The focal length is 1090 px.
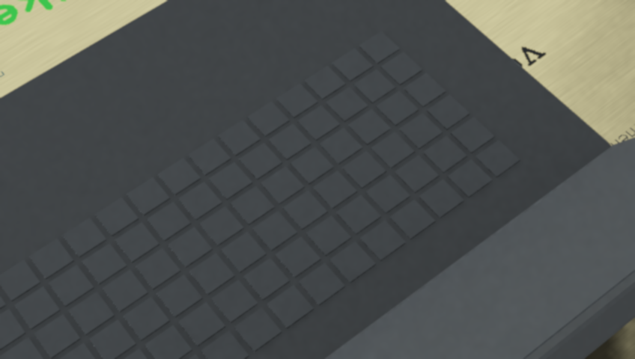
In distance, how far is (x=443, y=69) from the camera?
1.936ft

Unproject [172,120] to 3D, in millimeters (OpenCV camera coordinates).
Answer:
(-77, -31, 580)

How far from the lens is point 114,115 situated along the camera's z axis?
58.3 cm

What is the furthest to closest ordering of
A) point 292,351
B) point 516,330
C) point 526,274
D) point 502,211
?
point 502,211 → point 292,351 → point 526,274 → point 516,330

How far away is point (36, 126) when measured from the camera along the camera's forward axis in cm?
58.1

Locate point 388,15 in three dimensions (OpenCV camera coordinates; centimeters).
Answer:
(4.0, -9.2, 61.2)

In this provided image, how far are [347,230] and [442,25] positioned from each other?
141 mm

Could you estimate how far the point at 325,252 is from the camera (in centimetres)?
53.2

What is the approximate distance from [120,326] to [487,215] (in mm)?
186

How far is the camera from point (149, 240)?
54.0cm

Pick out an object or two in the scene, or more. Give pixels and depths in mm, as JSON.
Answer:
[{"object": "laptop", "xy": [307, 194], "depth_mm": 550}]

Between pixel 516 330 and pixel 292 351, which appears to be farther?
pixel 292 351

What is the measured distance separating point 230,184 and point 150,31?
11.5 cm

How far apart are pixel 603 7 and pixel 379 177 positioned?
0.18m

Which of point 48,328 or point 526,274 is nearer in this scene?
point 526,274

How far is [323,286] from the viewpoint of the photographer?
522mm

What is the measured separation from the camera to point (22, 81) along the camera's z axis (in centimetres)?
61.4

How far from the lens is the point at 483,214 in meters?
0.54
